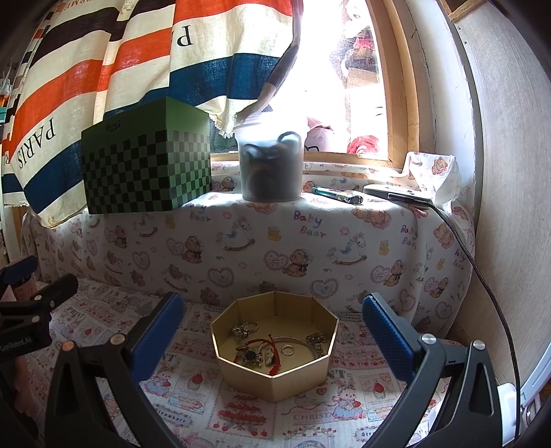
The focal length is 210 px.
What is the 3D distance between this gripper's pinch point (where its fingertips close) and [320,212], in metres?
0.120

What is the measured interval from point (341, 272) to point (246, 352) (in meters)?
0.145

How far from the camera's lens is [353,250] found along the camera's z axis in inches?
8.98

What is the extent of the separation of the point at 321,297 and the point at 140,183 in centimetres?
26.7

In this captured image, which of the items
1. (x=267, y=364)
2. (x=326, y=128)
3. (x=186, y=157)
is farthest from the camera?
(x=326, y=128)

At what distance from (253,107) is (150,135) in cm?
12.0

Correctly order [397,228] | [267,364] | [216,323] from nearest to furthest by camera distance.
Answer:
1. [267,364]
2. [216,323]
3. [397,228]

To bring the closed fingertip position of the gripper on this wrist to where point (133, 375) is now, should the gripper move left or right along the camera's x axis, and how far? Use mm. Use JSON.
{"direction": "left", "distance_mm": 49}

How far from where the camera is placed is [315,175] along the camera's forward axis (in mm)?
320

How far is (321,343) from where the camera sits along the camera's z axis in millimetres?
204

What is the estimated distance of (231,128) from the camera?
0.259 meters

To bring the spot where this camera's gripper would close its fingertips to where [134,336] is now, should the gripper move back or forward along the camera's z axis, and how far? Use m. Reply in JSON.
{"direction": "back", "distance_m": 0.067}

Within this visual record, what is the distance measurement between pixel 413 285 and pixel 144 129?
0.373 m

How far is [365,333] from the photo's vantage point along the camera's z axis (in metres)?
0.218

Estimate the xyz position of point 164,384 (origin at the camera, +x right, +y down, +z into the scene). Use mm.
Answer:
(-105, 146, 143)

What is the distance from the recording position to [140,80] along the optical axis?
24.3 cm

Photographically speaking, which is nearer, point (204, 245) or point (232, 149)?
point (204, 245)

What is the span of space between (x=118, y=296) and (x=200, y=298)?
147 millimetres

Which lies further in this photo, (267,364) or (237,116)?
(237,116)

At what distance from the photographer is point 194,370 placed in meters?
0.167

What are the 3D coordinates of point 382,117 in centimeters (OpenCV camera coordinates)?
(21.8, -23.2, 34.1)

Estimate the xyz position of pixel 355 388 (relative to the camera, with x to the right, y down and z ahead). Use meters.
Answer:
(0.075, 0.143, 0.144)

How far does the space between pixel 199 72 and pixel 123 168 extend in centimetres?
16.6

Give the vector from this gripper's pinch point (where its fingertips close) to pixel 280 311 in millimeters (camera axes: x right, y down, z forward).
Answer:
(6, 63, 124)

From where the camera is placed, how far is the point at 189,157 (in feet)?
0.808

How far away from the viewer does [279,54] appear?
199mm

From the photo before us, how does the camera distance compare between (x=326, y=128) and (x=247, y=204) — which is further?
(x=326, y=128)
